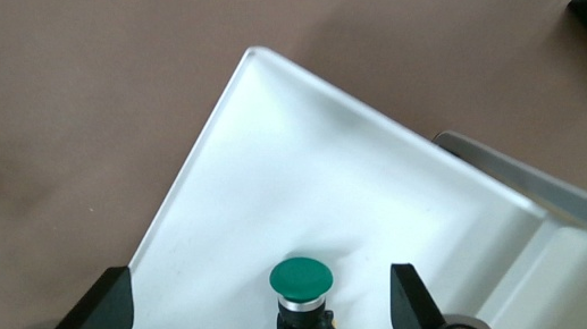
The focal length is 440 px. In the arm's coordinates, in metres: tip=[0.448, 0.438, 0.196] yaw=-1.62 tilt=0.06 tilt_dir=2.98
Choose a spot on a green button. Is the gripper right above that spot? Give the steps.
Green button: pixel (301, 278)
Where the gripper would land: (272, 175)
Error right in the picture ~ 0.018 m
Error up in the picture ~ -0.062 m
Picture right, in the arm's axes = (cos(yaw), sin(yaw)) = (cos(-1.62), sin(-1.62)) = (-0.049, -0.999)
Picture up, in the arm's axes = (-sin(yaw), cos(yaw)) = (0.999, -0.049)
Move = error right * picture right + error up * picture up = 0.018 * (-0.049, -0.999) + (-0.062) * (0.999, -0.049) = (-0.063, -0.015) m
Goal = tip + move = (0.448, 0.438) + (-0.063, -0.015) = (0.385, 0.423) m
Distance to move = sqrt((-0.063)**2 + (-0.015)**2) = 0.065 m
Lined up (within 0.02 m)? 0.065 >= 0.02, so no
